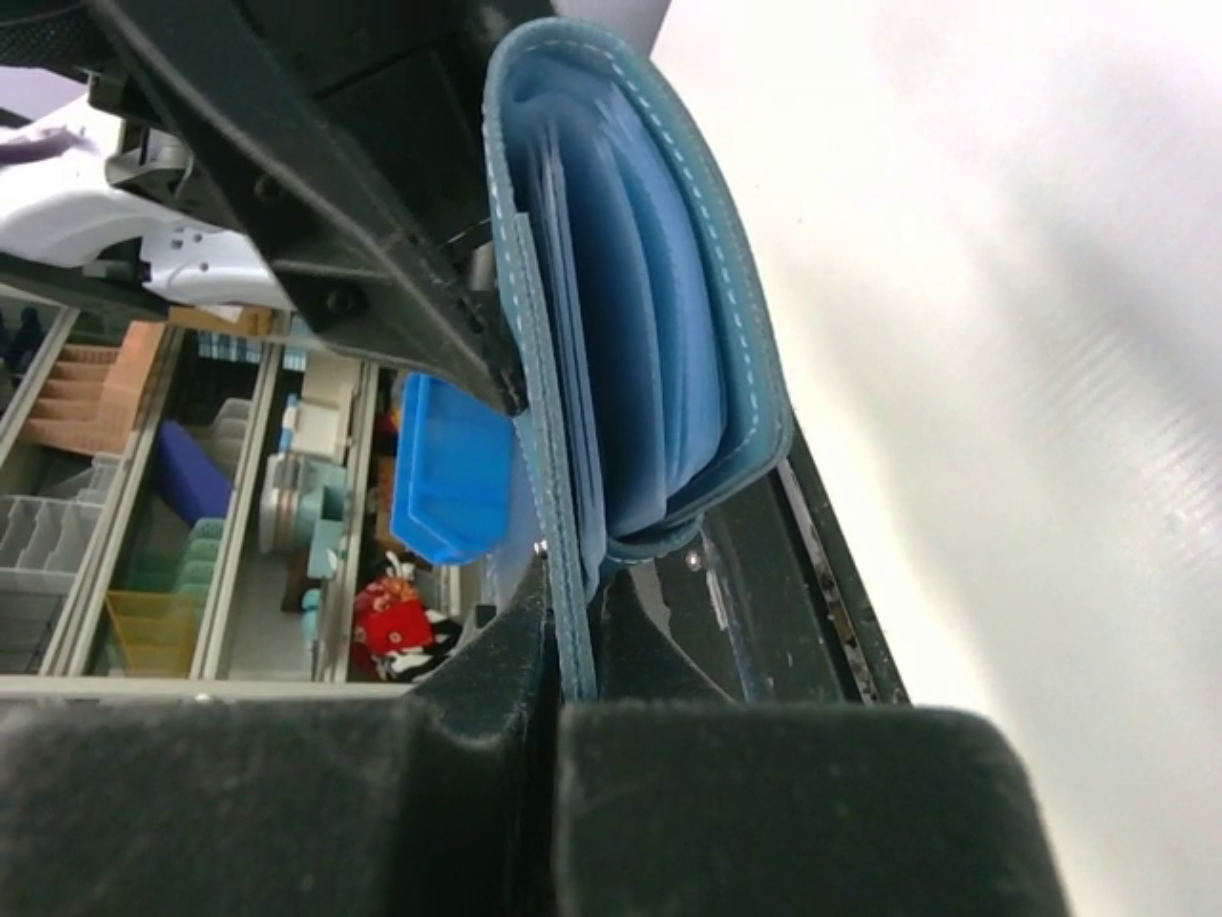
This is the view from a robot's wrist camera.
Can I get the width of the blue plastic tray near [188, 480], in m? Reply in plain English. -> 0.206 metres wide.
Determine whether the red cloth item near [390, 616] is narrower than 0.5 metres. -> Yes.
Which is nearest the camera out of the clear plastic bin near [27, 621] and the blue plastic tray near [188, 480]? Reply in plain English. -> The clear plastic bin is closer to the camera.
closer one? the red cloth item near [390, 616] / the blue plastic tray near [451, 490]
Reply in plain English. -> The blue plastic tray is closest.
